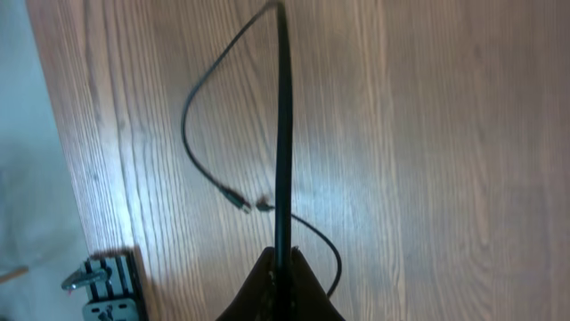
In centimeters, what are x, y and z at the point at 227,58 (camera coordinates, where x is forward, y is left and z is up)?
(36.0, 7.3, 12.8)

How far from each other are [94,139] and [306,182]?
10.98 inches

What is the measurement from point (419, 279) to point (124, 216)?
41.8 cm

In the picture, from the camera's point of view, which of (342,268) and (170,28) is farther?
(342,268)

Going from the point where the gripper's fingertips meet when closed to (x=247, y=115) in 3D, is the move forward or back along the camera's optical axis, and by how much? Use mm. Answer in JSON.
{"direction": "forward", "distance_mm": 275}

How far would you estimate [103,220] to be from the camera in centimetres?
38.3

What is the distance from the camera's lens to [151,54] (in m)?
0.356

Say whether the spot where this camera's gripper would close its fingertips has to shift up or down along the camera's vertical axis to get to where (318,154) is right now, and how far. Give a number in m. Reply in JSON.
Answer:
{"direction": "up", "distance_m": 0.042}

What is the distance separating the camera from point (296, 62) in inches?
14.28

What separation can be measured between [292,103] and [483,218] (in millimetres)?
310

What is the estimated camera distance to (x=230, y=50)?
358 mm

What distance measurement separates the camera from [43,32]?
0.349 meters

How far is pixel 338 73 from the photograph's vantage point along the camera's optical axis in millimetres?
367

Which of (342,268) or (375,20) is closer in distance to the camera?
(375,20)

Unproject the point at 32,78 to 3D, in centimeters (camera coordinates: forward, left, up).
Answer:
(91.4, 80.9, 26.3)

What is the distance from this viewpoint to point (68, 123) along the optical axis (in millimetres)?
365

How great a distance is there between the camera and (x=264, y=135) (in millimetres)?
374

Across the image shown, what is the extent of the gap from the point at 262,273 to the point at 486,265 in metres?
0.463

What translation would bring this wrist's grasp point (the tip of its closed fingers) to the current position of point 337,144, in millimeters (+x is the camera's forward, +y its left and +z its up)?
(284, -69, 55)

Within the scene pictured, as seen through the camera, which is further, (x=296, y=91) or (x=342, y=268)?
(x=342, y=268)

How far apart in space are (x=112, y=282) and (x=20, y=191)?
2.960 feet

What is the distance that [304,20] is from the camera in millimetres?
356

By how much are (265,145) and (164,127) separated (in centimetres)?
13.2

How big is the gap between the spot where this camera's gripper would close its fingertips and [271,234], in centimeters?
30.5

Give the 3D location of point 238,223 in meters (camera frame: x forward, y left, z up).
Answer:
(0.389, 0.064, -0.083)
